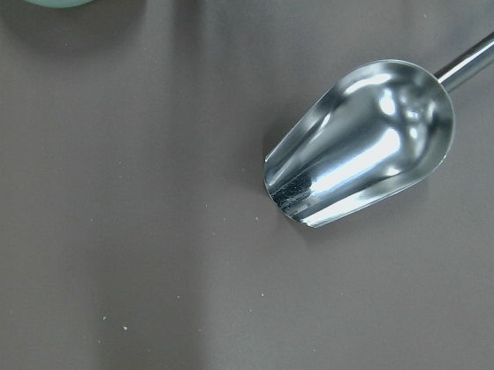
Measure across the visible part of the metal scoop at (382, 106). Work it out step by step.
Actual size ≈ 9.8 cm
Opposite edges: (362, 65), (419, 180)
Size in the image = √((419 − 362)² + (180 − 65)²) = 128 px
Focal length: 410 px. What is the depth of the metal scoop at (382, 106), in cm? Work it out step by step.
Depth = focal length × actual size ÷ size in the image = 410 × 9.8 ÷ 128 = 31.4 cm
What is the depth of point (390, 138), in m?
0.32
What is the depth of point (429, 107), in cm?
30.9
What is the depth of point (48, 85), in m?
0.36
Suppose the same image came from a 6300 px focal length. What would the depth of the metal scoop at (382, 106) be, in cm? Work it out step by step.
Depth = focal length × actual size ÷ size in the image = 6300 × 9.8 ÷ 128 = 482.3 cm
